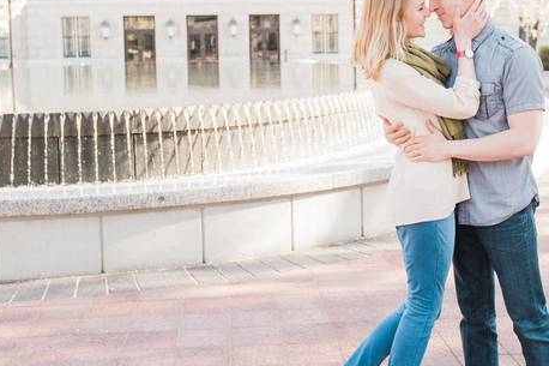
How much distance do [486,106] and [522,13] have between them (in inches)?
1337

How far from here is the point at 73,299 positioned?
6138 millimetres

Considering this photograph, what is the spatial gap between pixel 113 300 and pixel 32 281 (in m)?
0.99

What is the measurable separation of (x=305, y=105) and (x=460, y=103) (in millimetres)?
6312

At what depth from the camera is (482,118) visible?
360 cm

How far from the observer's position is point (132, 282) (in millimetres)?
6507

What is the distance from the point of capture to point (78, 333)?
5.47 m

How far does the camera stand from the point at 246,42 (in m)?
41.9

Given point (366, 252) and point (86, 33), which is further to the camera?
point (86, 33)

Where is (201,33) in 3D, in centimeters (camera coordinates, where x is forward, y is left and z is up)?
(4218, 417, 863)

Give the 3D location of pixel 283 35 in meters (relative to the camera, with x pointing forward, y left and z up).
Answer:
(42.40, -0.52, 8.54)

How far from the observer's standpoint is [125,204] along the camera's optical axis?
21.4 ft

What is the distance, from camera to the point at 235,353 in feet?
16.7

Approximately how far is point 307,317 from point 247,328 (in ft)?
1.57

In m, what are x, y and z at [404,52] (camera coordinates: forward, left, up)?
(3.47, -0.62, 0.62)

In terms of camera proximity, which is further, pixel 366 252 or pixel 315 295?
pixel 366 252

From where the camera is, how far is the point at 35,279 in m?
6.66

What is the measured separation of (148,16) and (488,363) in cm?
3998

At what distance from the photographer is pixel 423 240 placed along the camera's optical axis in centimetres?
356

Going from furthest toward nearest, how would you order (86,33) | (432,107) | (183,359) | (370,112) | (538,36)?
(86,33) > (538,36) > (370,112) > (183,359) > (432,107)

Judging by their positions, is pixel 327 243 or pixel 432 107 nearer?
pixel 432 107

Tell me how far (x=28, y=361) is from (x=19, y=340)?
1.29 feet

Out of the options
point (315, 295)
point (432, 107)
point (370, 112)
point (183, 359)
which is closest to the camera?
point (432, 107)
